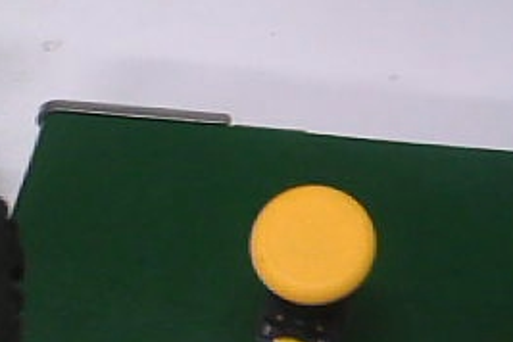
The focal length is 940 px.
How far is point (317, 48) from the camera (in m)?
0.500
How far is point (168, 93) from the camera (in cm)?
47.7
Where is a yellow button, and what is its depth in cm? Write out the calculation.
Pixel: (312, 237)
Edge pixels: (250, 244), (375, 244)
Size in the image = 375 - 250 = 125 px
Physical size ~ 4.0 cm
Depth = focal length * physical size / size in the image = 940 * 4.0 / 125 = 30.1 cm
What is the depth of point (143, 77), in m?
0.482
